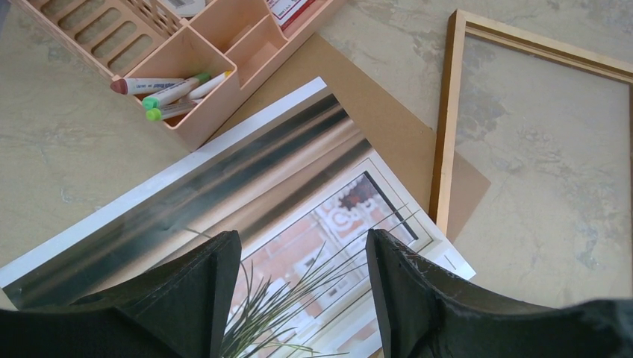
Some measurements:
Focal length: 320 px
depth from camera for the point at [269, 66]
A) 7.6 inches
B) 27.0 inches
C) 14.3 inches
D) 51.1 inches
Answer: C) 14.3 inches
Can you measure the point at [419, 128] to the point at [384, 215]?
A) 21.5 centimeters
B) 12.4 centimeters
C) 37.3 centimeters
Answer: B) 12.4 centimeters
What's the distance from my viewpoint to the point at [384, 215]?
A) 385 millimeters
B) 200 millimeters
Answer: A) 385 millimeters
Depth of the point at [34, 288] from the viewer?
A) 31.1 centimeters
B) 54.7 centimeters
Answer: A) 31.1 centimeters
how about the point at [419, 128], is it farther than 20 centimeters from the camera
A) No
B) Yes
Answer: B) Yes
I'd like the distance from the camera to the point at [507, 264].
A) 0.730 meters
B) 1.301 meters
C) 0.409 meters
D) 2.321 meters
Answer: C) 0.409 meters
